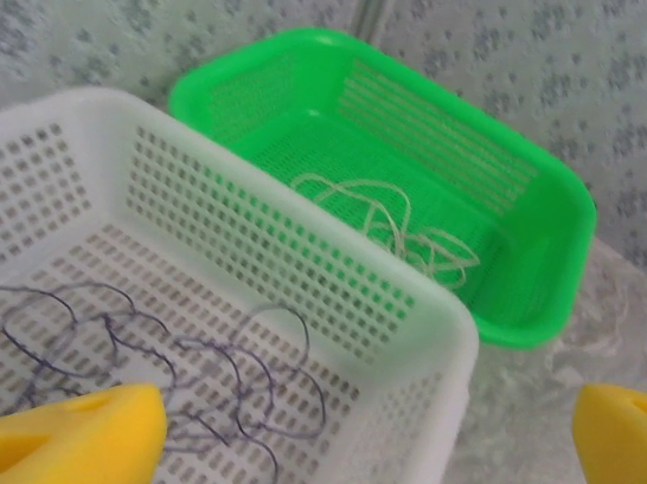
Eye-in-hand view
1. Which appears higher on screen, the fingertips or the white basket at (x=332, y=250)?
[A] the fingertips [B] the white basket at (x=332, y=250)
[B] the white basket at (x=332, y=250)
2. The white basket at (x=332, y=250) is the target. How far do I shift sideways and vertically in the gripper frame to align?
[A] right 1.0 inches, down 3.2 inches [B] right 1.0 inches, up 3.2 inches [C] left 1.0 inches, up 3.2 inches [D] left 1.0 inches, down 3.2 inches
[D] left 1.0 inches, down 3.2 inches
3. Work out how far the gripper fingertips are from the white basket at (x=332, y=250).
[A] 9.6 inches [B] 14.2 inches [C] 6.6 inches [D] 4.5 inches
[A] 9.6 inches
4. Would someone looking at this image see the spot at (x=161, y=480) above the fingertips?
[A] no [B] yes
[A] no
